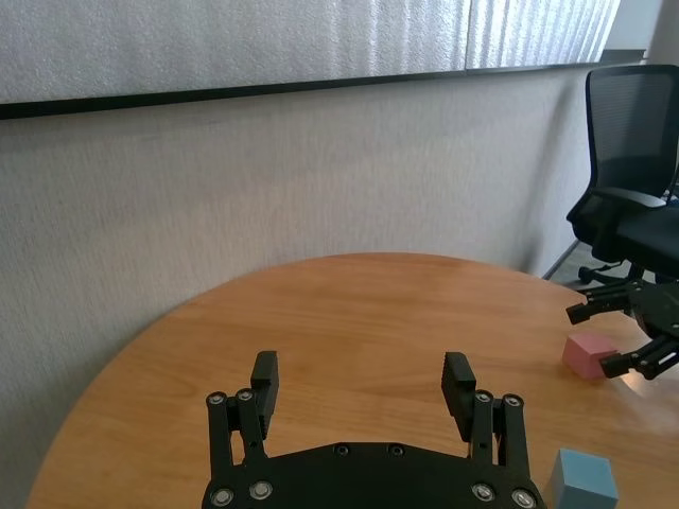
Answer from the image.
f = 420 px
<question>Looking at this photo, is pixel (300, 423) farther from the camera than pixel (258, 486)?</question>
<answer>Yes</answer>
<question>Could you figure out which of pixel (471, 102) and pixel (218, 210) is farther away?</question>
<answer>Pixel (471, 102)</answer>
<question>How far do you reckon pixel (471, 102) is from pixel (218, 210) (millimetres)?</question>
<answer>Around 713 millimeters</answer>
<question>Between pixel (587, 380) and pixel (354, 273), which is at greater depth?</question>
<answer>Pixel (354, 273)</answer>
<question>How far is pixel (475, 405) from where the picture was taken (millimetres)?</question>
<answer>Around 140 millimeters</answer>
